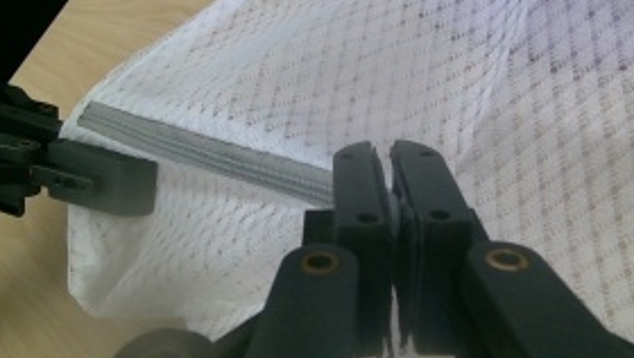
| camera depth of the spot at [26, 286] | 28.6 centimeters |
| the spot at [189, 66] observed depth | 17.6 centimeters |
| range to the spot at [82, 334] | 24.7 centimeters |
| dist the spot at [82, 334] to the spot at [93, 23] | 24.3 centimeters |
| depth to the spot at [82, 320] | 25.1 centimeters |
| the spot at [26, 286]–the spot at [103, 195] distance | 16.4 centimeters |
